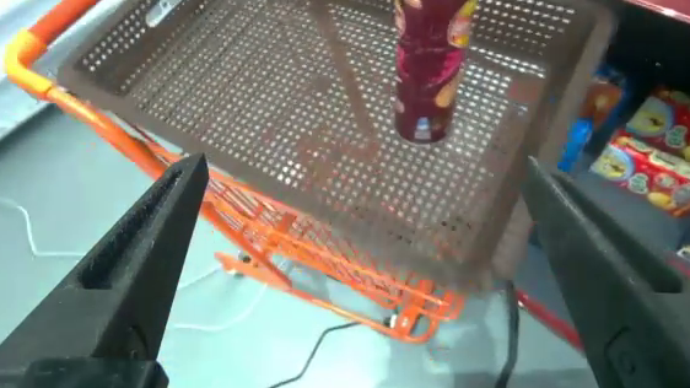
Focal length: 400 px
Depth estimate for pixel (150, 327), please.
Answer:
8.9cm.
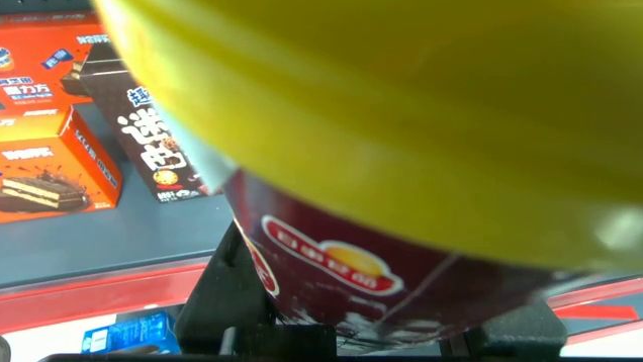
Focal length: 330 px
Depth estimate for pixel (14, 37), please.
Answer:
35.6cm.
